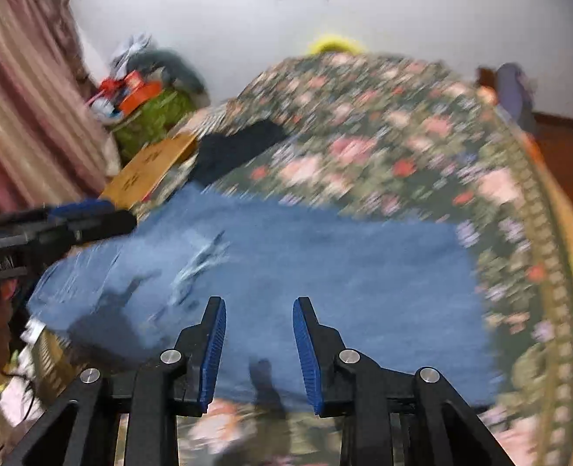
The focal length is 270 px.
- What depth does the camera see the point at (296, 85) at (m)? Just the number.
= 0.644
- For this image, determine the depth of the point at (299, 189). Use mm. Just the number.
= 329
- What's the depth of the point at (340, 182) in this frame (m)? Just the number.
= 0.325
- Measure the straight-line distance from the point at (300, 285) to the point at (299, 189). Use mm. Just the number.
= 156
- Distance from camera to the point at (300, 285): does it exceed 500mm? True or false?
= False.
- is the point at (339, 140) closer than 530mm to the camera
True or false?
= True.
